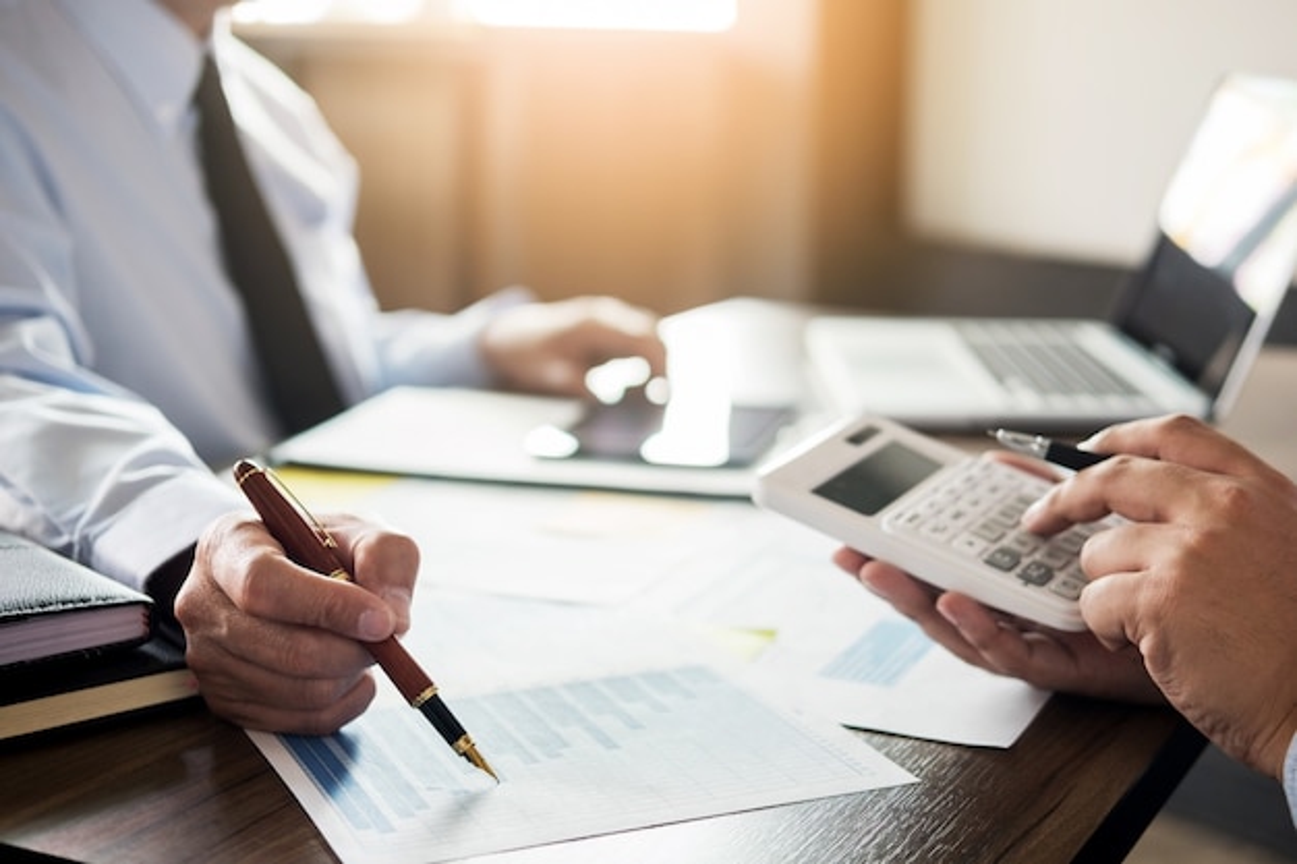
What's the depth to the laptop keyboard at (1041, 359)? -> ~169cm
